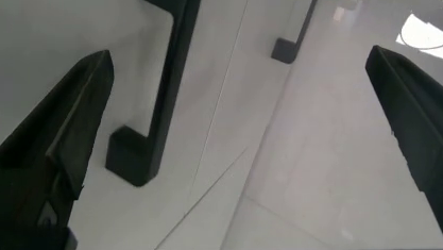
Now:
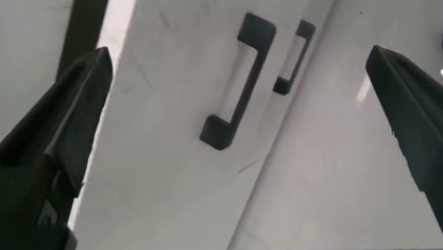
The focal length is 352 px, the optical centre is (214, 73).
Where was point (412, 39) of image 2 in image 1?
out of view
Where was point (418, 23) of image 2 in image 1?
out of view
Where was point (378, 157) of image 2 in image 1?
hidden
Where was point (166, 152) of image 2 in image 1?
out of view
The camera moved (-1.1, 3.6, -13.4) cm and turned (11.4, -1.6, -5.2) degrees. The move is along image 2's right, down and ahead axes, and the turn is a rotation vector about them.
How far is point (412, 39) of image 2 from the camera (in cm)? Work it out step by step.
Match in image 1: out of view, so can't triangulate
Depth by eye ≈ 51.7 cm
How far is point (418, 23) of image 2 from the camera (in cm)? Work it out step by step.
Match in image 1: out of view, so can't triangulate
Depth by eye ≈ 51.2 cm
